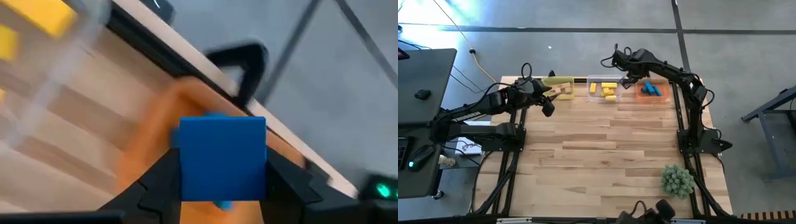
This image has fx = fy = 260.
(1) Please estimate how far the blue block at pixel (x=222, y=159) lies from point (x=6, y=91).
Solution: Around 221 mm.
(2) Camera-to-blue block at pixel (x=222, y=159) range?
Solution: Around 93 mm.
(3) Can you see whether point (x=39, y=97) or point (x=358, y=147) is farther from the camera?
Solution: Point (x=358, y=147).
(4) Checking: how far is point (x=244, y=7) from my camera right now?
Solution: Around 1375 mm.
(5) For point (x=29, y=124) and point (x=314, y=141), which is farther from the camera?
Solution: Point (x=314, y=141).
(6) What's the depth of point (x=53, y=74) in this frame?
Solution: Around 237 mm.
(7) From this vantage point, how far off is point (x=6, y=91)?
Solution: Around 221 mm.
